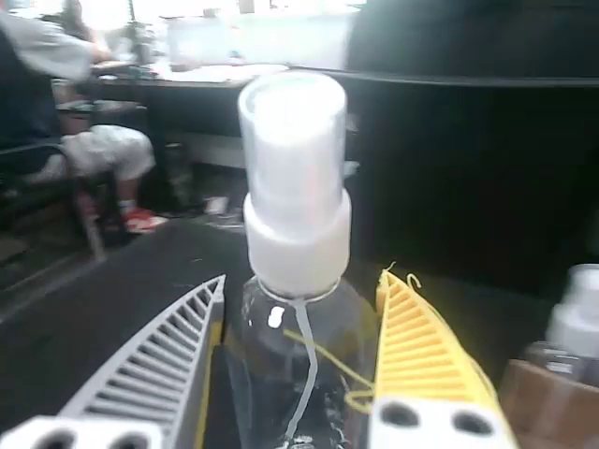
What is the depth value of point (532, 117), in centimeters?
46.5 centimeters

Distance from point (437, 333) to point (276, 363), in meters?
0.041 meters

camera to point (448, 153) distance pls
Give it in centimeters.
52.5 centimeters

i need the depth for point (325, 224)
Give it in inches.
3.8 inches

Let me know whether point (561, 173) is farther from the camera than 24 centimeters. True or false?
True

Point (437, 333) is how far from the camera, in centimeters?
9.9 centimeters

